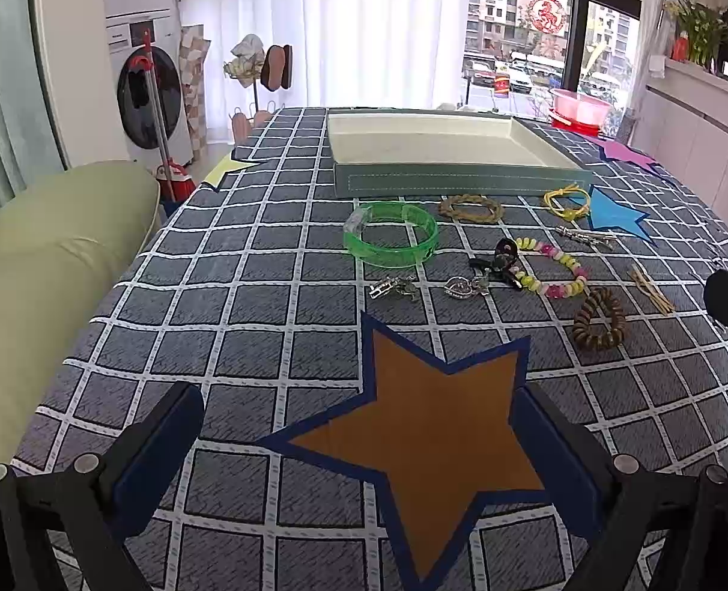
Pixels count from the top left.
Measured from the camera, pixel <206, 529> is 5 inches away.
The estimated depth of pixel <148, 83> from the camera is 38 inches.
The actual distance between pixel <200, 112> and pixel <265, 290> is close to 77 inches.
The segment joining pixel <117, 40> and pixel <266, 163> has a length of 52 inches.
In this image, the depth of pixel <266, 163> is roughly 16 inches.
